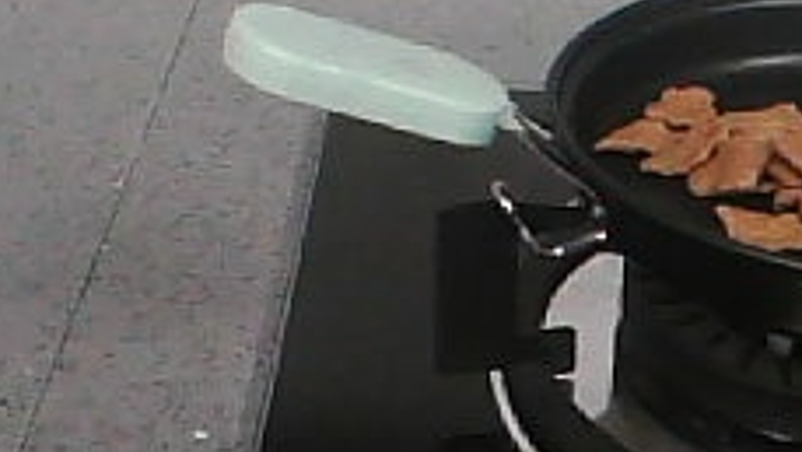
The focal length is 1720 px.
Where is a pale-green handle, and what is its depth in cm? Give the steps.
Location: (302, 54)
Opposite edges: (225, 35), (509, 114)
Size in pixels = sqrt((509 - 225)**2 + (114 - 35)**2) = 295 px
Real size ~ 6.5 cm
Depth = focal length * real size / size in pixels = 1720 * 6.5 / 295 = 37.9 cm
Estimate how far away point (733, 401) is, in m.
0.415
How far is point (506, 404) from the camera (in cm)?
44.6
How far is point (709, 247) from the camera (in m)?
0.361
